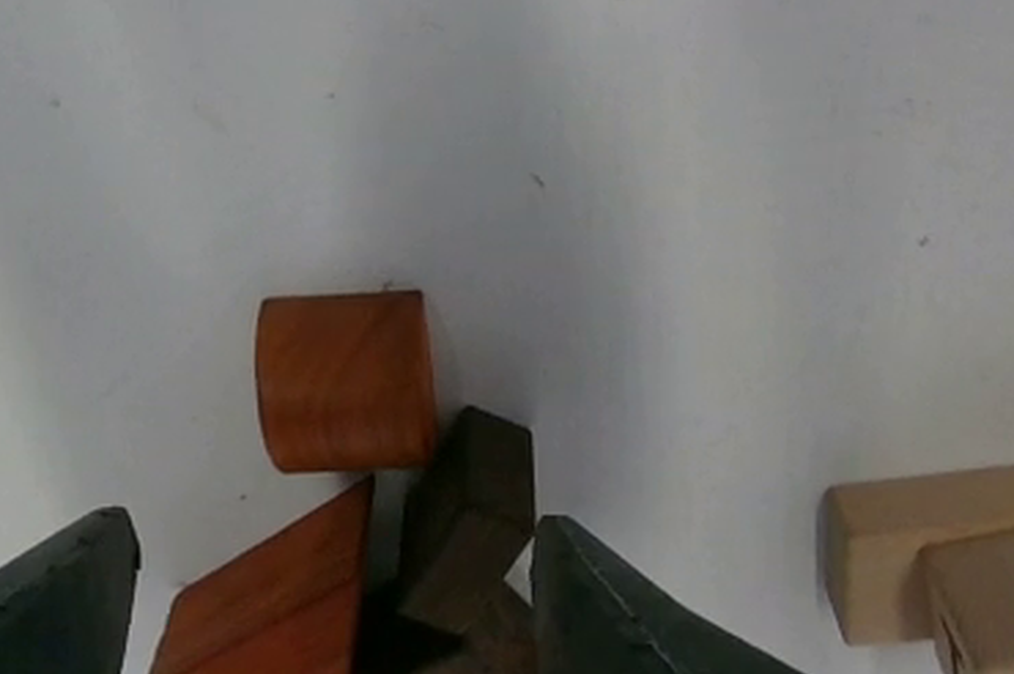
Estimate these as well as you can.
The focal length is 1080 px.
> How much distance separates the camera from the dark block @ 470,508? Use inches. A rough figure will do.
7
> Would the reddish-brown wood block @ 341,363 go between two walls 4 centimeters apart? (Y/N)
Y
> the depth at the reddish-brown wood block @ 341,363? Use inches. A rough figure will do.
7
